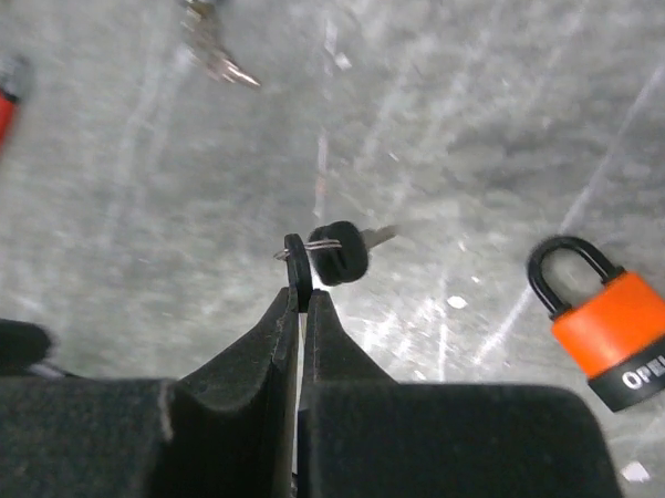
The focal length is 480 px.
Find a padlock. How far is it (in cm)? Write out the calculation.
Location: (621, 331)
Endpoints: (567, 354), (647, 283)
Size in the image = sqrt((647 - 567)^2 + (354 - 283)^2) = 107 px
Real size: about 4.2 cm
Depth = focal length * real size / size in the image = 480 * 4.2 / 107 = 18.8 cm
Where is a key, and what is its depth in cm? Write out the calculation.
Location: (339, 251)
Endpoints: (346, 222), (362, 276)
Size in the image = sqrt((362 - 346)^2 + (276 - 222)^2) = 56 px
Real size: about 1.9 cm
Depth = focal length * real size / size in the image = 480 * 1.9 / 56 = 16.3 cm
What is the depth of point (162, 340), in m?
0.359
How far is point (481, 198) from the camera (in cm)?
23.3
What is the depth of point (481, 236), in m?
0.235
